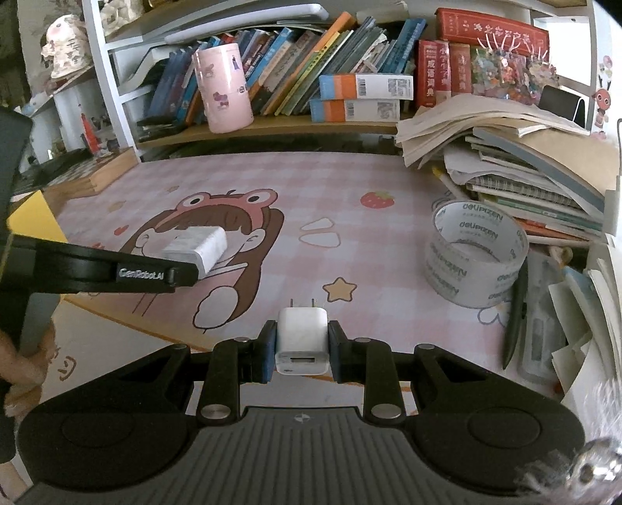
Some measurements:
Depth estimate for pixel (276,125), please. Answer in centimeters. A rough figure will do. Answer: 48
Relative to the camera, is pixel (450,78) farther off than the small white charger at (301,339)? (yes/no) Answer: yes
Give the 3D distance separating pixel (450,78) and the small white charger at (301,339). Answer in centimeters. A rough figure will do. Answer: 53
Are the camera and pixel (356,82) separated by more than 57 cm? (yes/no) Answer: no
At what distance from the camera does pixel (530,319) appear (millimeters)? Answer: 156
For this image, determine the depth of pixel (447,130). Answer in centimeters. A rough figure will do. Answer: 25
